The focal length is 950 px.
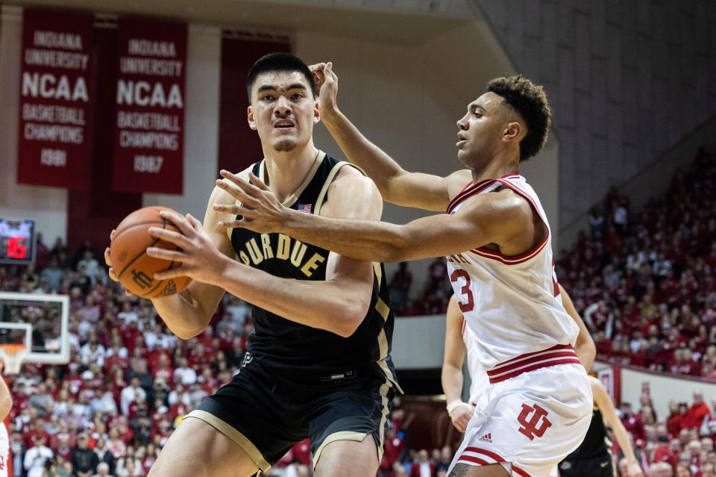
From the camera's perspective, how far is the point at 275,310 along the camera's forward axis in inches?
150

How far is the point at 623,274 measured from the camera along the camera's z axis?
22.8 m

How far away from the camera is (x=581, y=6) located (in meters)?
26.0

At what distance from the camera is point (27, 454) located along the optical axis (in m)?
14.7

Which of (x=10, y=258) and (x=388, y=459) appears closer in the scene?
(x=10, y=258)

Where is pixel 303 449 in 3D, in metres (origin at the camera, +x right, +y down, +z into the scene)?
(-0.96, 3.67, 16.59)

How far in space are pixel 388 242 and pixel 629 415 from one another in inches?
501

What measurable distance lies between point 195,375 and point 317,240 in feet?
49.3

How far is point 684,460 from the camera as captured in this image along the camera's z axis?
1232cm

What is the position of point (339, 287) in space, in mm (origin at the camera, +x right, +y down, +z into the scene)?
(-78, 209, 4035)

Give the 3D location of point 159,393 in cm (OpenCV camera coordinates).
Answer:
(-359, 280, 1717)

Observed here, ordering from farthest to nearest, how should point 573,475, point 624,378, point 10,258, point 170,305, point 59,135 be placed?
point 59,135
point 624,378
point 10,258
point 573,475
point 170,305

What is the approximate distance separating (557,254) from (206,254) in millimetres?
22361

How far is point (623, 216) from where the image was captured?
25188 mm

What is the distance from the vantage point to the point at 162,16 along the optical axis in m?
24.5

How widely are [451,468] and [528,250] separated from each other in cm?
107

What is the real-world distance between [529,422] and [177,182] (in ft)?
67.8

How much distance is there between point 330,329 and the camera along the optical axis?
397 cm

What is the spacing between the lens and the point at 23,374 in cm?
1755

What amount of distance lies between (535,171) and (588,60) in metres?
3.45

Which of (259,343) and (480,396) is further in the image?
(480,396)

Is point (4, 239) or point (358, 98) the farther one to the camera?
point (358, 98)

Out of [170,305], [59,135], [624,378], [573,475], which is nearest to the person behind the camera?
[170,305]
